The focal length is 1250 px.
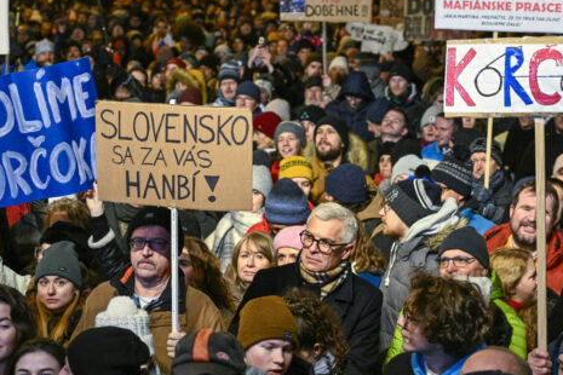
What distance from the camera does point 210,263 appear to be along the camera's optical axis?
20.9 feet

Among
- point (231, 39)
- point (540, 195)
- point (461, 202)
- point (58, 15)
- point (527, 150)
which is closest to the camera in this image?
point (540, 195)

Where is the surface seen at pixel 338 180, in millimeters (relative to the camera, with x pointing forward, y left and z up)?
(7696, -351, 41)

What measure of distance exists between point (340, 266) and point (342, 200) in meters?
1.93

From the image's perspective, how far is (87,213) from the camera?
7238 millimetres

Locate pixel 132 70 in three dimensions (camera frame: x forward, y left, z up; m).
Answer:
(14.92, 1.78, 1.40)

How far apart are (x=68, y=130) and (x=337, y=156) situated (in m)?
3.16

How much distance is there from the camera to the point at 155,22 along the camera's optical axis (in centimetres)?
2472

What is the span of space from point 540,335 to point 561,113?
140 centimetres

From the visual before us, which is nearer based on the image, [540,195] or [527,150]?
[540,195]

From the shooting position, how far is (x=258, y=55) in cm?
1621

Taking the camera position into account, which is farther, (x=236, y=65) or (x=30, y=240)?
(x=236, y=65)

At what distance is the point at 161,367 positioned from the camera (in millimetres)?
5325

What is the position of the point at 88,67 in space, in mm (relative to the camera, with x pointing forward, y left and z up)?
(6695, 1031, 645)

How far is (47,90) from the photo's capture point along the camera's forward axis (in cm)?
677

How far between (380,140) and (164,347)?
6103mm

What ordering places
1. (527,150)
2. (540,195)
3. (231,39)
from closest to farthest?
(540,195) < (527,150) < (231,39)

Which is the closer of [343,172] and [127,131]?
[127,131]

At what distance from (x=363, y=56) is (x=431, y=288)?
1115cm

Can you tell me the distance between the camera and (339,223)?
5768mm

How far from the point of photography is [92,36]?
65.3 feet

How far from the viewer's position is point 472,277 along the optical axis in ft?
17.6

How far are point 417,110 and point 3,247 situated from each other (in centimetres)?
619
